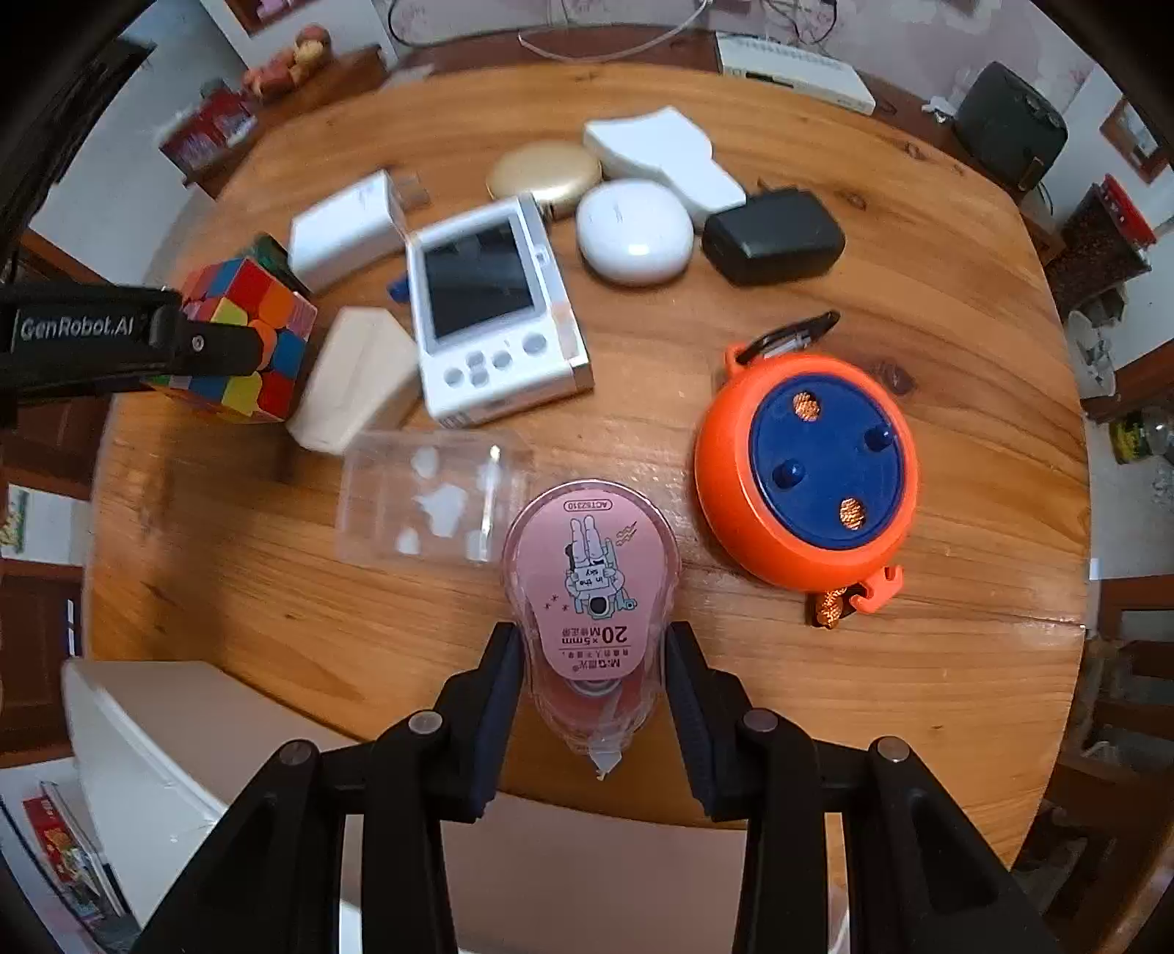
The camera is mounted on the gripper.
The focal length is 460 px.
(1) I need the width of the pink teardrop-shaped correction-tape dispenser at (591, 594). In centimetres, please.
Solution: 3.9 centimetres
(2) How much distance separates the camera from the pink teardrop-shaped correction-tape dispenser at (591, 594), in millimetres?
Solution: 114 millimetres
